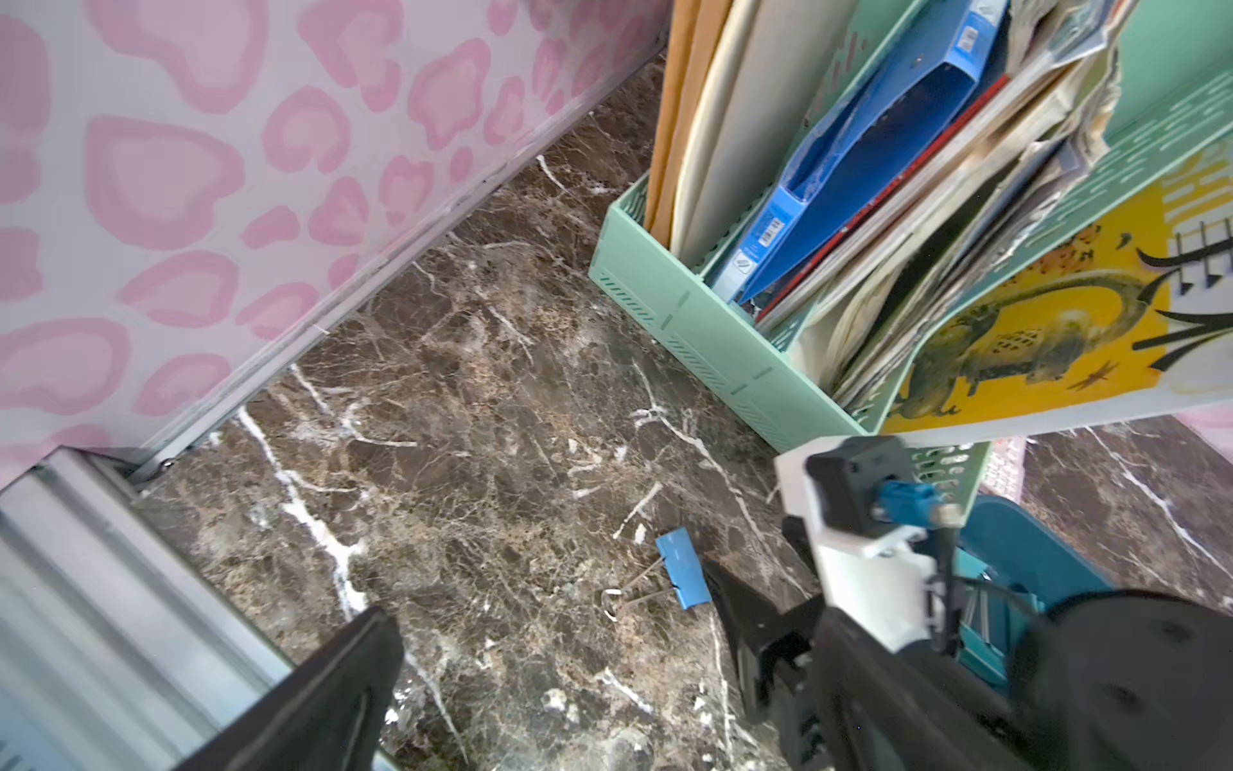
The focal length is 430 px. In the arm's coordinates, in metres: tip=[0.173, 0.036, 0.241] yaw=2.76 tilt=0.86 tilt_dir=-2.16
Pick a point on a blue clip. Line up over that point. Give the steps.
Blue clip: at (674, 544)
Going straight down, the gripper lands at: (528, 582)
Gap right in the picture ≈ 0.106 m
Gap up in the picture ≈ 0.024 m
Picture right, in the arm's axes = (cos(yaw), sin(yaw)) = (cos(2.76), sin(2.76)) = (-0.928, 0.372)
Picture up, in the arm's axes = (-sin(yaw), cos(yaw)) = (-0.372, -0.928)
Move = gap right × picture right + gap up × picture up = 0.106 × (-0.928, 0.372) + 0.024 × (-0.372, -0.928) = (-0.107, 0.017) m
Goal = tip + move = (0.173, 0.036) + (-0.107, 0.017) = (0.066, 0.053) m
Distance to move = √((-0.107)² + 0.017²) = 0.108 m
Already lined up (within 0.02 m)? 0.108 ≥ 0.02, so no
